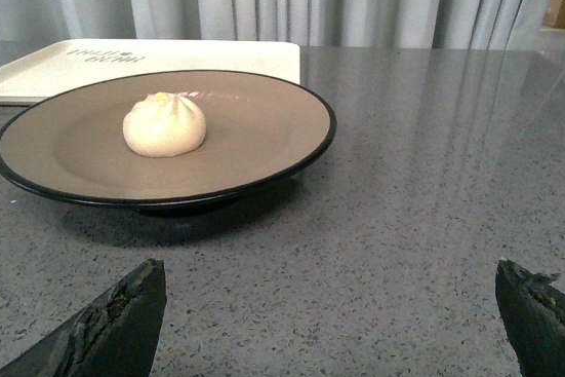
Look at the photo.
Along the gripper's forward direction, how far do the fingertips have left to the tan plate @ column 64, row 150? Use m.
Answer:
About 0.171m.
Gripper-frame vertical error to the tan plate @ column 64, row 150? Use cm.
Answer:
5.0cm down.
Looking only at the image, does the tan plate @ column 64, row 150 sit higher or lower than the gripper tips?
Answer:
Higher.
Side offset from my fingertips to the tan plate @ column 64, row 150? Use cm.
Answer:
16.0cm left.
